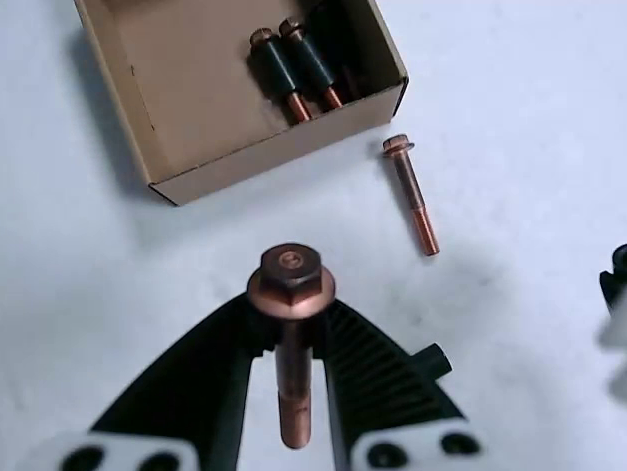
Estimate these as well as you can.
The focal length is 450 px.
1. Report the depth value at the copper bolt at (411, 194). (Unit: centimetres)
28.1 centimetres, roughly.
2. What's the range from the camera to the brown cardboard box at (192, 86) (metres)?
Approximately 0.301 metres.
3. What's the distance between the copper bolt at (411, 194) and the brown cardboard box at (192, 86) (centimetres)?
roughly 16.1 centimetres
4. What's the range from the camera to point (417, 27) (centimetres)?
Approximately 30.4 centimetres.
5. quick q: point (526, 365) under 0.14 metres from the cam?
no
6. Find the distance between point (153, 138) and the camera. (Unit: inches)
Approximately 11.3 inches.
